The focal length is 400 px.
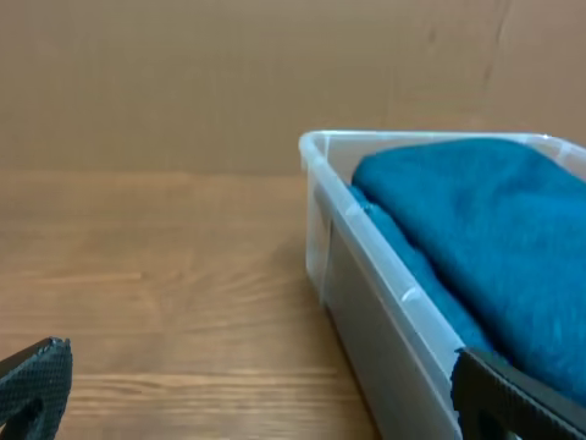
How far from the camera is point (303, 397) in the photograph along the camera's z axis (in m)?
0.281

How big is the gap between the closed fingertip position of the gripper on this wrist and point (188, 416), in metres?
0.199

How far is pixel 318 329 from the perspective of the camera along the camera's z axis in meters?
0.342

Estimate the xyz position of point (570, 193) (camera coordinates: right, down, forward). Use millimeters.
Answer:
(209, -20, 316)

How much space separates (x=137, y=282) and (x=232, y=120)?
11.92 inches

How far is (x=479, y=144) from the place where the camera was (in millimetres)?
355

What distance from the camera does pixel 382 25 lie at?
0.557 meters

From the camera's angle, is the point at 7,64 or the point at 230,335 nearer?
the point at 230,335

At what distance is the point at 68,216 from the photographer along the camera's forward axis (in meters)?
0.461

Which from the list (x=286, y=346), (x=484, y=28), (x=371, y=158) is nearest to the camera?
(x=286, y=346)

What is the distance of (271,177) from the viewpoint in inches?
24.25

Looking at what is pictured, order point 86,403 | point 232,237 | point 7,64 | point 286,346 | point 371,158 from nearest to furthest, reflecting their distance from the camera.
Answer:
point 86,403 < point 286,346 < point 371,158 < point 232,237 < point 7,64

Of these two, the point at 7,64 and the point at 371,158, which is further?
the point at 7,64

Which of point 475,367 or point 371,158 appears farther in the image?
point 371,158

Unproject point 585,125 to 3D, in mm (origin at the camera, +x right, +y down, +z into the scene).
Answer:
(470, -153, 676)

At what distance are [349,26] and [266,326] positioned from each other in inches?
16.79

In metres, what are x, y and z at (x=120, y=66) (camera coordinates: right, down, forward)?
(-0.237, -0.210, 0.524)

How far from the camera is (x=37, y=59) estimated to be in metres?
0.502

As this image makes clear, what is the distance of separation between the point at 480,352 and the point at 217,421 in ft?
0.711

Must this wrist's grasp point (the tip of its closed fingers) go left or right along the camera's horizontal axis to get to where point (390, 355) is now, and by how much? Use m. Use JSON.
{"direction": "right", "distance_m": 0.065}

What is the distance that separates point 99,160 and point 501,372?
61.1 centimetres

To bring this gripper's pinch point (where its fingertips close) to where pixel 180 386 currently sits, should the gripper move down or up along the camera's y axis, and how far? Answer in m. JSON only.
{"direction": "down", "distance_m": 0.085}

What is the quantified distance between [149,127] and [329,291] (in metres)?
0.379

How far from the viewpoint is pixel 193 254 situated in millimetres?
419

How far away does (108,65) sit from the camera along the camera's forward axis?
20.48 inches

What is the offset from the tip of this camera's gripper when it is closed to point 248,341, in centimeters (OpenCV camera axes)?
(-2.8, 6.5, 22.7)

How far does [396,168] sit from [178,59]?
36.1 cm
